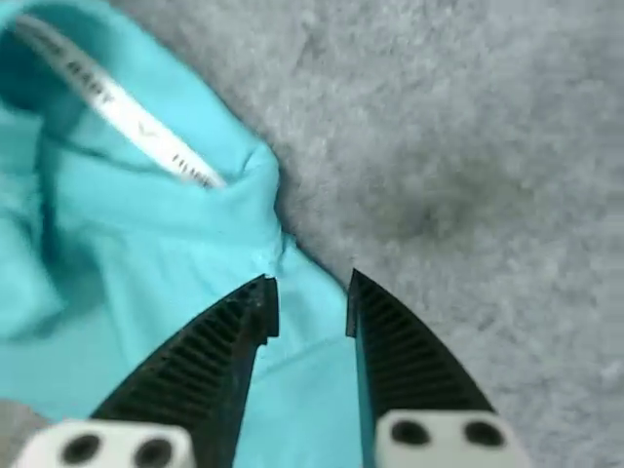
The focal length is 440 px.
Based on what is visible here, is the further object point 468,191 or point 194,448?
point 468,191

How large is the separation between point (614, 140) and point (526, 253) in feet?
0.137

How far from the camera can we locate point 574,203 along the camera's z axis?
13.6 centimetres

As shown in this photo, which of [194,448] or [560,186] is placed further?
[560,186]

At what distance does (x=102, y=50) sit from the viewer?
0.395 ft

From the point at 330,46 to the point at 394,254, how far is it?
0.070m

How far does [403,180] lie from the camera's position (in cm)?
13.5

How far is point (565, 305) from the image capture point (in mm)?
158

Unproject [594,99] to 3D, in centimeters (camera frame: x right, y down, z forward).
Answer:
(7.7, -3.4, 11.9)

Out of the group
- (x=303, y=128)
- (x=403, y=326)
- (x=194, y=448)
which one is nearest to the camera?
(x=194, y=448)

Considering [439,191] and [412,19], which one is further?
[439,191]

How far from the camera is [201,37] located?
0.115 meters

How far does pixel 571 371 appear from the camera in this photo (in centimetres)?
17.6

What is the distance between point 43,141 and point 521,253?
15.5 cm

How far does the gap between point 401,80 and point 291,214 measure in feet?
0.172

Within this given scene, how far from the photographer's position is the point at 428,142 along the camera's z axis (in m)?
0.128

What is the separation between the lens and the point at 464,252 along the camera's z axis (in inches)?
5.80

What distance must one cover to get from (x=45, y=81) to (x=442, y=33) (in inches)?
4.33

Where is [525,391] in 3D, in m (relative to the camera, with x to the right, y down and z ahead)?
(0.090, 0.067, 0.183)

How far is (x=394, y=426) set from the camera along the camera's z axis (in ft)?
0.255

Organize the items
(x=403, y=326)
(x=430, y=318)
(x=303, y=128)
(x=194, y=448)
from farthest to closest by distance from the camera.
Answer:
(x=430, y=318), (x=303, y=128), (x=403, y=326), (x=194, y=448)

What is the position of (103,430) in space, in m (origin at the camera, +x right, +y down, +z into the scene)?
(-0.035, 0.035, 0.076)

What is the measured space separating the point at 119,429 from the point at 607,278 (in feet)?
0.507
